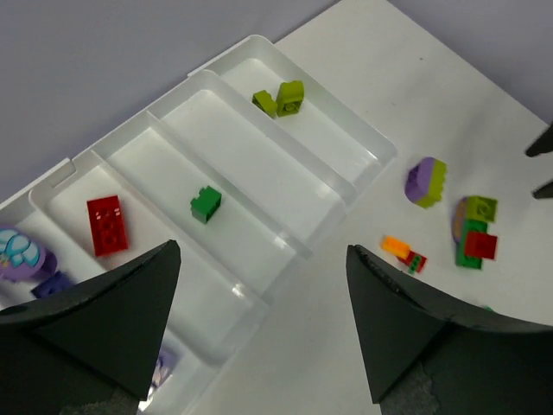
In the wrist camera image, does the red brick at pixel (107,225) need to be moved right or left to be at the dark green brick at pixel (206,204)?
A. left
B. right
=> B
If the gripper were moved 10 centimeters forward, would its fingertips pass beyond the dark green brick at pixel (206,204)?
A. Yes
B. No
=> B
